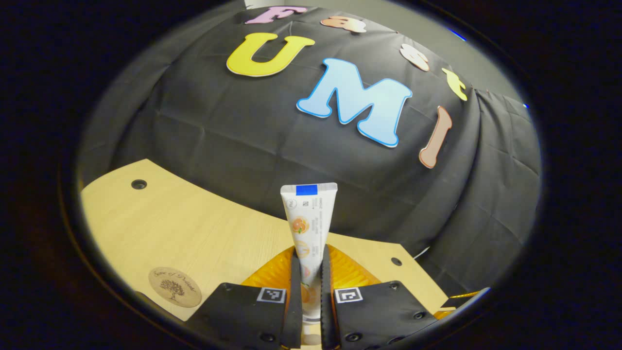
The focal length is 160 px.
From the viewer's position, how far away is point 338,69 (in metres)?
0.491

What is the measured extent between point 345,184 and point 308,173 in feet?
0.489

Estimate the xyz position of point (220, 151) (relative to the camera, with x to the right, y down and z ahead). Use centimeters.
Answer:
(-36.2, -12.0, 53.6)

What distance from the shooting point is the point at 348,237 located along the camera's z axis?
58.5 cm

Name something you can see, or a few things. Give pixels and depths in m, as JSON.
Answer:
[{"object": "toothpaste", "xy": [308, 228], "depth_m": 0.097}]

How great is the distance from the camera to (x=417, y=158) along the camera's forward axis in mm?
571

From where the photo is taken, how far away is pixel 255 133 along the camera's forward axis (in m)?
0.537

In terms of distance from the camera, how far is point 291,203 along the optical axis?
0.305 feet

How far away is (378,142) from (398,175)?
18.8cm

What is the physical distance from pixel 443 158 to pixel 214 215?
3.339ft

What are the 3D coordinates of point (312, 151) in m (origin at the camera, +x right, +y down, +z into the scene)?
(0.003, -0.109, 0.557)

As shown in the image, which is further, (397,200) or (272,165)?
(397,200)

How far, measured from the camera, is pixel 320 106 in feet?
1.738

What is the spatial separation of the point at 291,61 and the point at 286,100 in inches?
9.50

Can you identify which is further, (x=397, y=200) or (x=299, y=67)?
(x=397, y=200)

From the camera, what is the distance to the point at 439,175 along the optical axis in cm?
60.3

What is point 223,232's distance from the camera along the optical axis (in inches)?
13.14
